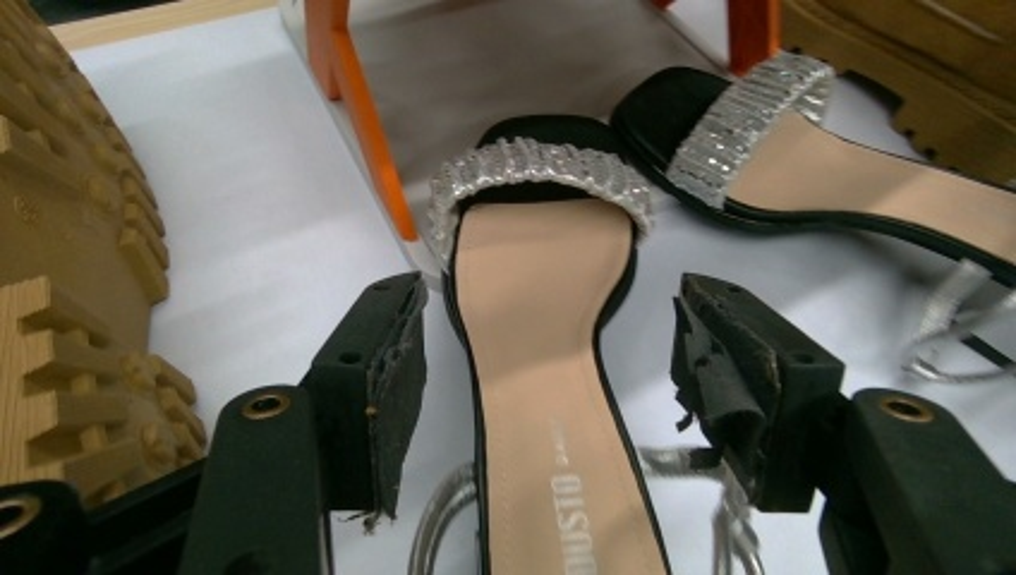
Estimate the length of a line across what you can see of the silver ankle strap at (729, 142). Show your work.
True size ≈ 9.4 cm
Edges: (679, 186), (820, 63)
Apparent size = √((820 - 679)² + (186 - 63)²) = 187 px
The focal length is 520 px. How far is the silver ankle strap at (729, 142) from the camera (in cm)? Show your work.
Depth = focal length × true size / apparent size = 520 × 9.4 / 187 = 26.1 cm
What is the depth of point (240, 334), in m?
0.23
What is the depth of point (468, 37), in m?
0.34
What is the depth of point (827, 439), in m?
0.07
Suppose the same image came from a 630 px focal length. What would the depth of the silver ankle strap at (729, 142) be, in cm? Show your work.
Depth = focal length × true size / apparent size = 630 × 9.4 / 187 = 31.7 cm
